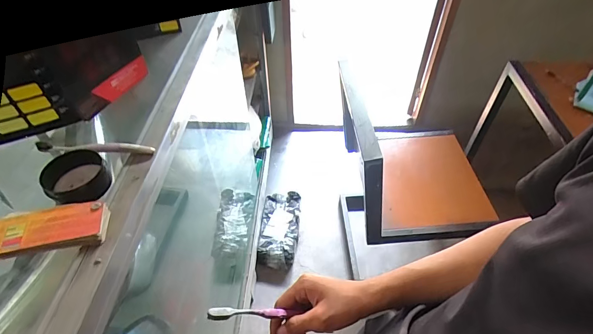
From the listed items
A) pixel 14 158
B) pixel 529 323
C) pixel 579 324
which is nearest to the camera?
pixel 579 324

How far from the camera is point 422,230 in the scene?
112.3 centimetres

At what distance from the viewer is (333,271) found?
151.9 centimetres

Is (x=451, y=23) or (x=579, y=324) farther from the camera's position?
(x=451, y=23)

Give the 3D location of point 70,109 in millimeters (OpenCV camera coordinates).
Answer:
(-344, -87, 520)

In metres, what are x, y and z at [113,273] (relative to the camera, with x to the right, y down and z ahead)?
(-0.215, 0.125, 0.403)

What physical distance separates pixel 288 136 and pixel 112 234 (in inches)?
59.82

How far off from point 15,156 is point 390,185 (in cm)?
102.5

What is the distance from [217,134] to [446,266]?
1.574m

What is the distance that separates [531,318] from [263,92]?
5.099 ft

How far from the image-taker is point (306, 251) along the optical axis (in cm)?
153.4

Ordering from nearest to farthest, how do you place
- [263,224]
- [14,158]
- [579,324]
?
1. [579,324]
2. [14,158]
3. [263,224]

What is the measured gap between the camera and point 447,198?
123.6 cm

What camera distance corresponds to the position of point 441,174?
125.3 centimetres

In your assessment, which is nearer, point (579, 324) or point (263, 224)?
point (579, 324)

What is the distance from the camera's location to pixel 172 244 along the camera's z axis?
1.337 m

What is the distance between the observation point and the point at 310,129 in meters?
1.856

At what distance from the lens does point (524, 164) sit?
1432 mm

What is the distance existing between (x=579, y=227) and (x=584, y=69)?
113.8 cm

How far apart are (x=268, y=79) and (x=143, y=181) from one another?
1282 mm

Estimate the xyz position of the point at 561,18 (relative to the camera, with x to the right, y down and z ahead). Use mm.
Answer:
(800, -447, 1034)

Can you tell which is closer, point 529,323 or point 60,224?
point 529,323

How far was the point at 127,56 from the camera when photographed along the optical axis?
0.577 metres
